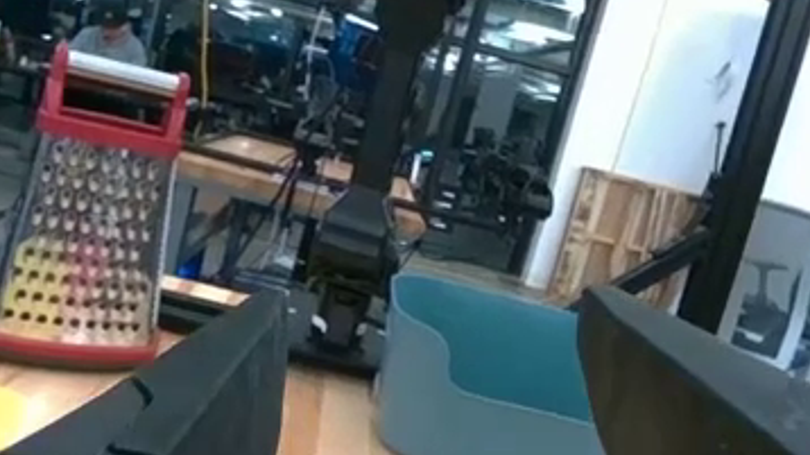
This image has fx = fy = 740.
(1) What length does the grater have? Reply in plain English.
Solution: Around 10.0 inches long.
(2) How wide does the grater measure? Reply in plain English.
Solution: I'd put it at 4.8 inches.
